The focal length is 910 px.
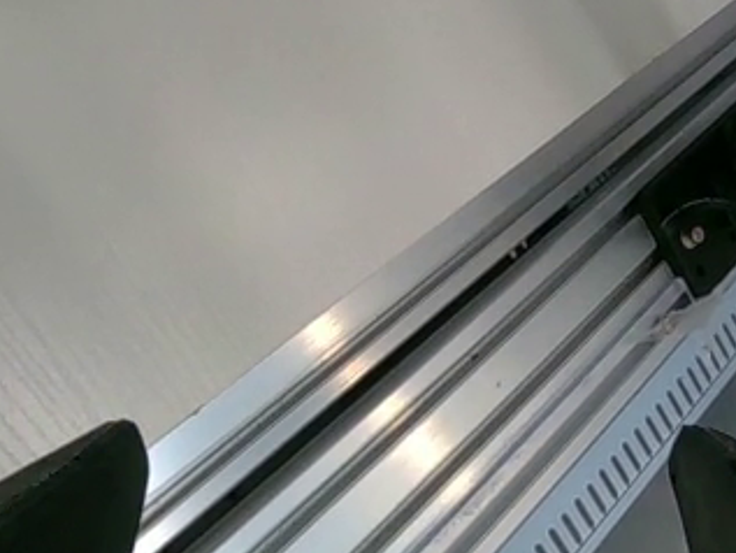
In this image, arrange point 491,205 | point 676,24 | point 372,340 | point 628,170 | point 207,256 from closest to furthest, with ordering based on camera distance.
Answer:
point 207,256 → point 372,340 → point 491,205 → point 628,170 → point 676,24

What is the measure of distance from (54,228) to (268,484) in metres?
0.123

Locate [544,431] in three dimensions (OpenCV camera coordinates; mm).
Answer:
(84, 74, 424)

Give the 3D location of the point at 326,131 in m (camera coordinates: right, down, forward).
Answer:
(-0.017, -0.062, 0.396)

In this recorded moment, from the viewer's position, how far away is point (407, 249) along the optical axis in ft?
1.335

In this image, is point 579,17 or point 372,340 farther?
point 579,17

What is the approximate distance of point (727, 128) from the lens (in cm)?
52.4

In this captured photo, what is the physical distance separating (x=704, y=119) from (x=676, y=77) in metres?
0.030

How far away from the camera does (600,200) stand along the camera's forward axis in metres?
0.478

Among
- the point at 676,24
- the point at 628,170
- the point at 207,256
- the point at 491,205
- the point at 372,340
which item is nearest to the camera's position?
the point at 207,256

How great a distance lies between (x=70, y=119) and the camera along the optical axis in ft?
1.113

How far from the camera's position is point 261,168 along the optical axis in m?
0.376

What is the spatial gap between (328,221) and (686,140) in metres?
0.249

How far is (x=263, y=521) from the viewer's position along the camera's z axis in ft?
1.132

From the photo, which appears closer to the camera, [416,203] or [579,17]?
[416,203]

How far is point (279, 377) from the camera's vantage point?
0.361 m

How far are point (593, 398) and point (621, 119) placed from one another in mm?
162

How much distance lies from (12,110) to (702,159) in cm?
36.4

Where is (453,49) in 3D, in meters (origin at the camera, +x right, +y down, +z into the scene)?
(0.042, -0.109, 0.444)

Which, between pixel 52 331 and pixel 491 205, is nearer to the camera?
pixel 52 331

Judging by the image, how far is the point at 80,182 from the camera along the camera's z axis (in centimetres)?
33.7

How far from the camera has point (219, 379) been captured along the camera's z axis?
34.9 cm

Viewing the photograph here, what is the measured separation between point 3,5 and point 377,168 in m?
0.159
